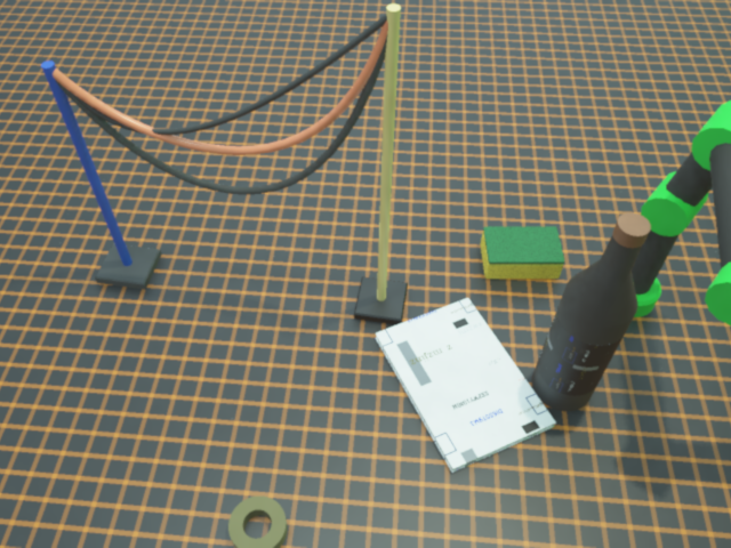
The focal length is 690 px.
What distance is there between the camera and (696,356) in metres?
0.927

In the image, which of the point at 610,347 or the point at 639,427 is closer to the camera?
the point at 610,347

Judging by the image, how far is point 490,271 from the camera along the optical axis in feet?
3.253

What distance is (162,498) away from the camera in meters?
0.798

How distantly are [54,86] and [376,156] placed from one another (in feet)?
1.809

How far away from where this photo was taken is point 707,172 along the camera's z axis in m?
0.765

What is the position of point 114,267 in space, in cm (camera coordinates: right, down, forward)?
(-36.4, -0.9, 99.5)

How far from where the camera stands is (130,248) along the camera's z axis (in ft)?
3.343

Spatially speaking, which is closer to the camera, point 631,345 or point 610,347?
point 610,347

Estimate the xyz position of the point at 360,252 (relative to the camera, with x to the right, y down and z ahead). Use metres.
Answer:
(-0.008, -0.032, 1.036)

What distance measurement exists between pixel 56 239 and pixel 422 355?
588 mm

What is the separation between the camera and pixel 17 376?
0.897 metres

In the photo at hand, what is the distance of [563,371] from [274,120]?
691mm

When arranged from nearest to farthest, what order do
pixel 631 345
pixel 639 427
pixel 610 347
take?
pixel 610 347, pixel 639 427, pixel 631 345

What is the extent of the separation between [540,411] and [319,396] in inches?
10.86

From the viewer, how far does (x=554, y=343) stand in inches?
31.54

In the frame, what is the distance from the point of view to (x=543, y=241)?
100.1 cm
